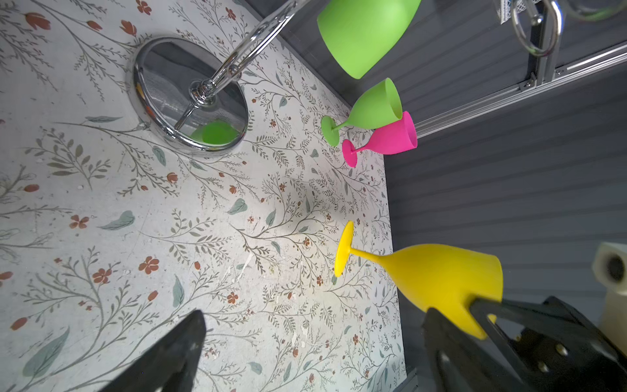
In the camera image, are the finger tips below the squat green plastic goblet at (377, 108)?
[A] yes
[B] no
A

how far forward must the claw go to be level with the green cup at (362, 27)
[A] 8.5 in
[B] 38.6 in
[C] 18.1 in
A

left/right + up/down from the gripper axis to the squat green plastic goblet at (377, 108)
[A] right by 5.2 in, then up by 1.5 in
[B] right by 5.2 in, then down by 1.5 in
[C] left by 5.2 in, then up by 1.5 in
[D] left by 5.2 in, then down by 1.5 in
A

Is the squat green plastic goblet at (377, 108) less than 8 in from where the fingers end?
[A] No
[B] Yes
A

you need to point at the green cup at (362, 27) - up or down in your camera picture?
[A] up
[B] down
A

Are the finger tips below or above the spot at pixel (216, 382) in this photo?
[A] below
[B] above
B

